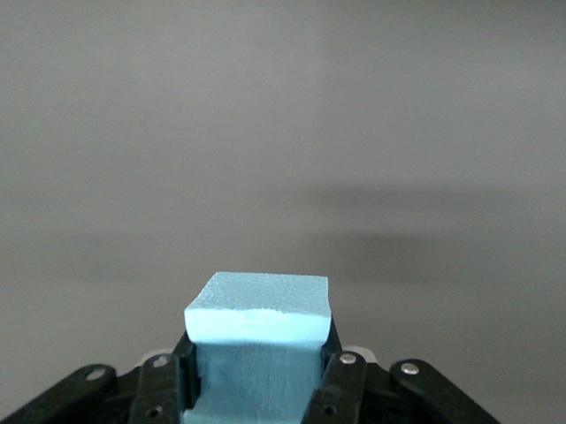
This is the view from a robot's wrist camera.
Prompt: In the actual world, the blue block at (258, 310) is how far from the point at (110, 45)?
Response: 420 mm.

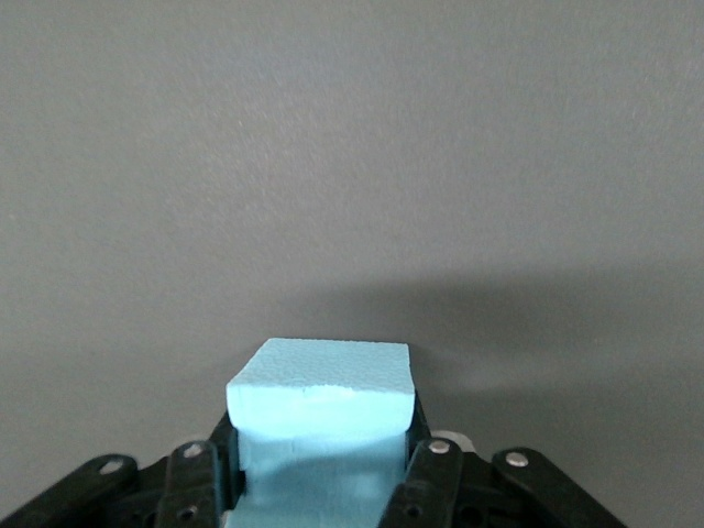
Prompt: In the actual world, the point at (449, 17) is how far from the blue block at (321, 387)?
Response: 151 mm.

